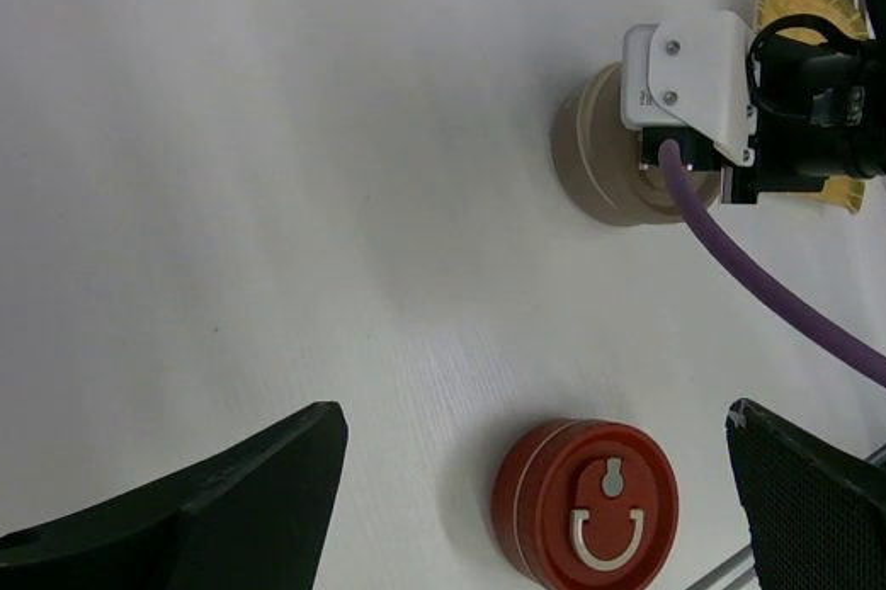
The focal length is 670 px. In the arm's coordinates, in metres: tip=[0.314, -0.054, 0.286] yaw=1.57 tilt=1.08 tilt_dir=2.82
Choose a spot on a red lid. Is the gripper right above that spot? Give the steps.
Red lid: at (587, 500)
Spot straight below the gripper: (297, 416)
Gap right in the image ≈ 0.165 m
Gap up in the image ≈ -0.053 m
Image right, in the arm's axes = (cos(yaw), sin(yaw)) = (cos(1.57), sin(1.57)) = (0.001, 1.000)
Image up, in the arm's axes = (-sin(yaw), cos(yaw)) = (-1.000, 0.001)
Move = gap right × image right + gap up × image up = 0.165 × (0.001, 1.000) + (-0.053) × (-1.000, 0.001) = (0.053, 0.165) m
Target = tip + move = (0.314, -0.054) + (0.053, 0.165) = (0.367, 0.111) m
Distance to move = √(0.053² + 0.165²) = 0.173 m
Lined up (within 0.02 m)? 0.173 ≥ 0.02, so no
